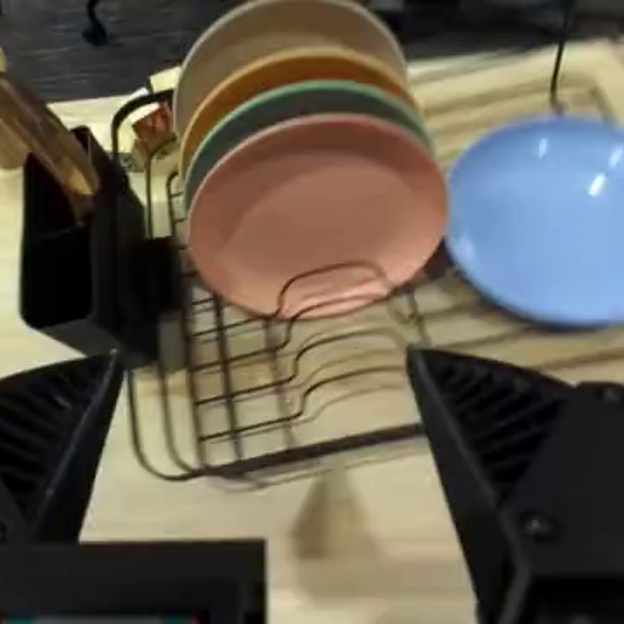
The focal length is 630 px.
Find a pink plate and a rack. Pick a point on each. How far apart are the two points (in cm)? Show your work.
Pink plate: at (319, 214), depth ~ 43.5 cm
Rack: at (260, 382), depth ~ 48.0 cm
Offset across the image ~ 12.8 cm
Depth offset = 48.0 - 43.5 = 4.5 cm
Straight-line distance = sqrt(offset across the image**2 + depth offset**2) = sqrt(12.8**2 + 4.5**2) = 13.6 cm
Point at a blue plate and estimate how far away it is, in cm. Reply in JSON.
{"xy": [581, 231], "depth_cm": 46.5}
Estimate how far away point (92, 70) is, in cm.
200.4
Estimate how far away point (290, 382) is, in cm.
47.6
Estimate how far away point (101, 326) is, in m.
0.393
